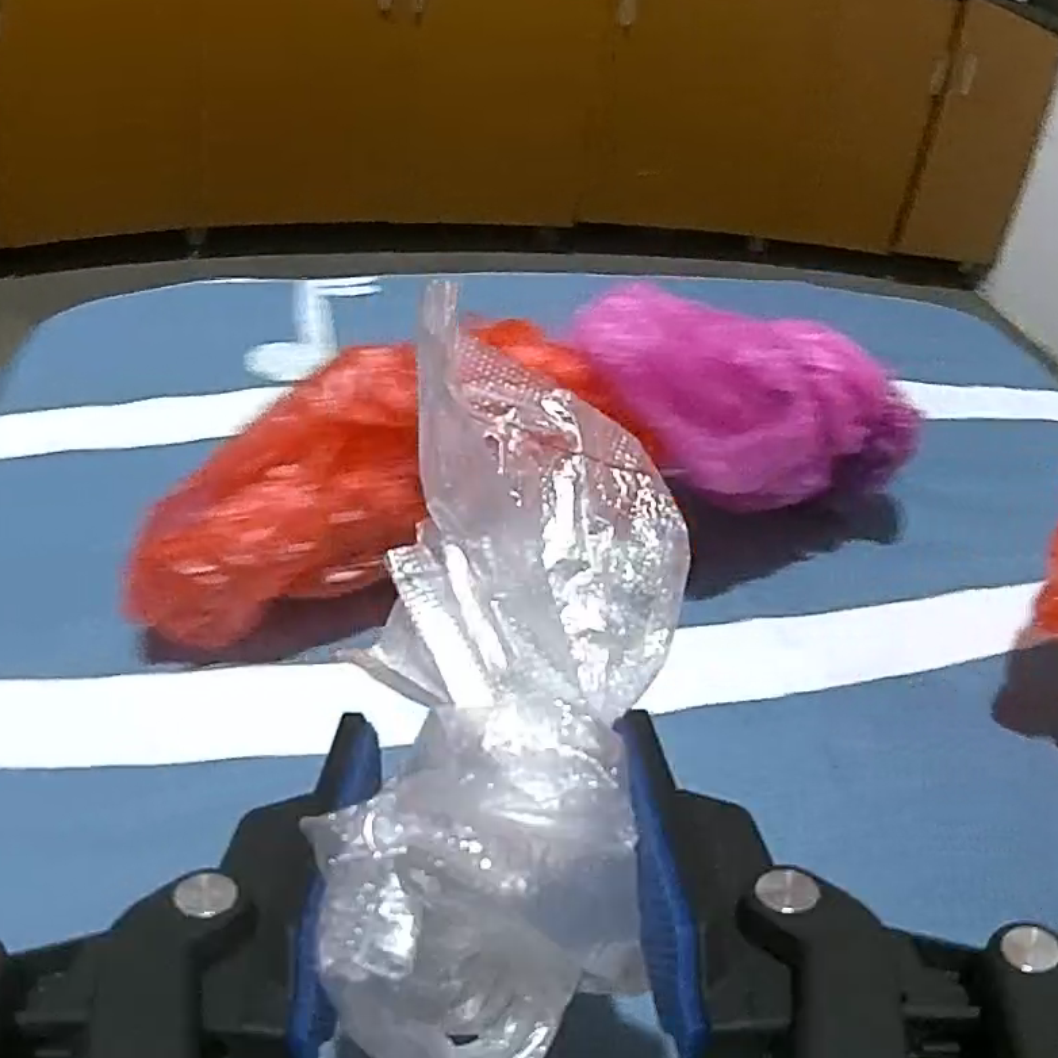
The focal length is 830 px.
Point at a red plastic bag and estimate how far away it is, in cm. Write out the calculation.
Location: (295, 510)
Endpoints: (234, 437), (358, 589)
Span in pixels = √((358 - 234)² + (589 - 437)²) = 196 px
Real span ≈ 5.1 cm
Distance = focal length · real span / span in pixels = 830 · 5.1 / 196 = 21.6 cm
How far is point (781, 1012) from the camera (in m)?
0.062
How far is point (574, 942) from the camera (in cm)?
9.4
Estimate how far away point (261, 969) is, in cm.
6.7
